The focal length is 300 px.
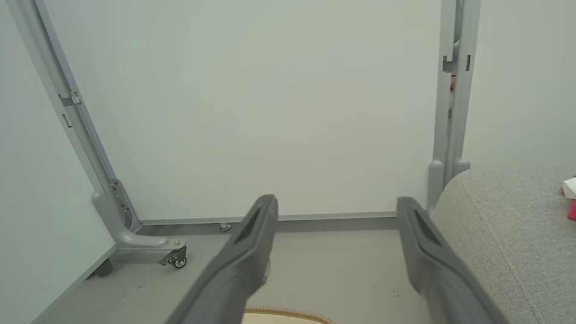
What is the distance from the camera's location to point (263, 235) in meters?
0.091

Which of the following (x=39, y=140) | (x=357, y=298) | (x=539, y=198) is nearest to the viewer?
(x=539, y=198)

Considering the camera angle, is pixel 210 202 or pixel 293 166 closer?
pixel 293 166

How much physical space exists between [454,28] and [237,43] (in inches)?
19.70

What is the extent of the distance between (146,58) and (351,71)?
20.37 inches

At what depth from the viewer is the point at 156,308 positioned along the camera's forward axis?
2.534 feet

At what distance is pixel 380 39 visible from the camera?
679mm

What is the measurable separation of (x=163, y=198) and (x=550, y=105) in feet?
3.596

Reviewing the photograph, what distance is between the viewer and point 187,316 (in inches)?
2.56

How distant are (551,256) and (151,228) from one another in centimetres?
108.5

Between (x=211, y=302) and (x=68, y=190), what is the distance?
896mm

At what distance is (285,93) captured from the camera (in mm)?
773

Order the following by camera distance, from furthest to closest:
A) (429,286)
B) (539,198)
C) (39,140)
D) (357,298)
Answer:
(39,140) → (357,298) → (539,198) → (429,286)

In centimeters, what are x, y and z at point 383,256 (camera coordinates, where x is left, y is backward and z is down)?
(-25.9, -77.9, 25.9)

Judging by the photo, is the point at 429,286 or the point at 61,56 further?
the point at 61,56

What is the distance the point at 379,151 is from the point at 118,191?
31.54 inches

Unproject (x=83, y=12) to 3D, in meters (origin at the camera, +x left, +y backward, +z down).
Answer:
(0.496, -0.796, -0.365)

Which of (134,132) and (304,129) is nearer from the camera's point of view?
(304,129)

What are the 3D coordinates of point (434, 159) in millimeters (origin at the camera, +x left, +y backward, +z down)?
(-386, -755, -7)

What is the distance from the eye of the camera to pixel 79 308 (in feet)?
2.710

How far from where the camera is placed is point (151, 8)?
2.494 ft

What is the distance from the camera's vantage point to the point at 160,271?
90.2 cm

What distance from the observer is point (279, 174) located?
86.7 centimetres
